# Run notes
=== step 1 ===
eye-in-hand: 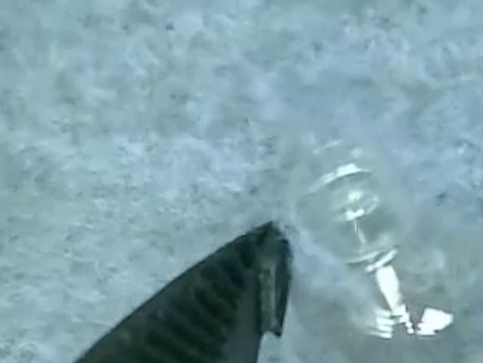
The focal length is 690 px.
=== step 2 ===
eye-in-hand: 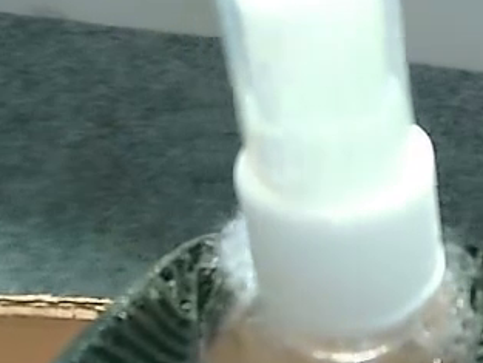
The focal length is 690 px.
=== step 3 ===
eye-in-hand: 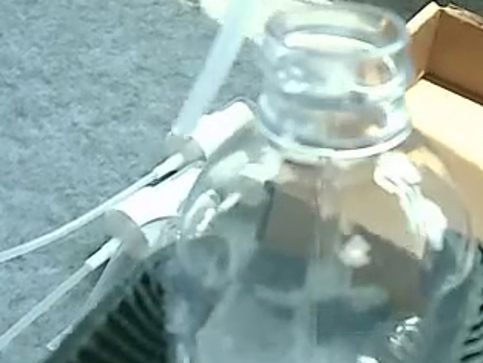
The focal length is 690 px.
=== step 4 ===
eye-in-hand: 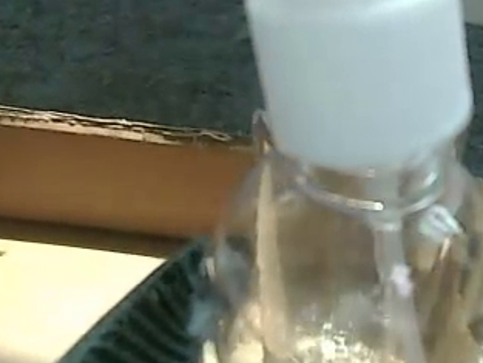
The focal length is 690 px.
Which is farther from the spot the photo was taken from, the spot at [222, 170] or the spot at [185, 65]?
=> The spot at [185, 65], it's more distant.
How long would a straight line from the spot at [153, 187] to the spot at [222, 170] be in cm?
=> They're about 2.1 cm apart.
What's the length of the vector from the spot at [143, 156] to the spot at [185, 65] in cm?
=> Around 8.6 cm, point to point.
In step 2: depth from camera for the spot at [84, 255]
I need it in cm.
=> 22.2 cm from the camera.
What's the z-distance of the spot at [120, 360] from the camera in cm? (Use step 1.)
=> Estimated at 9.7 cm.
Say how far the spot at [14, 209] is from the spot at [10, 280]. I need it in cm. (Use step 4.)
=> About 2.1 cm, straight-line.
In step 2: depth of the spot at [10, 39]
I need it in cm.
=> Looks like 29.0 cm.
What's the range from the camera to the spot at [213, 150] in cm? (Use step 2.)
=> Roughly 24.1 cm from the viewpoint.
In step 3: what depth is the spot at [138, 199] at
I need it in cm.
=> Somewhere near 25.8 cm.
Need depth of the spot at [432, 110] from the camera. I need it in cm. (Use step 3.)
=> Roughly 33.5 cm from the viewpoint.
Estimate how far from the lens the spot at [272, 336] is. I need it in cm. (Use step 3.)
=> Approximately 10.4 cm.
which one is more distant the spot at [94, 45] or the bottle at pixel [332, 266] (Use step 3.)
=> The spot at [94, 45] lies farther out.
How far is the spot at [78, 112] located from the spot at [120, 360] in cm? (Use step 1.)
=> 5.7 cm
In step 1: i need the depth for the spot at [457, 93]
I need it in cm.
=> 12.0 cm or so.
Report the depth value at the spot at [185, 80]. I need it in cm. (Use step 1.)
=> Depth: 13.0 cm.
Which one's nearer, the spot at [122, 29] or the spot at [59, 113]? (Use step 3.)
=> Looks like the spot at [59, 113].
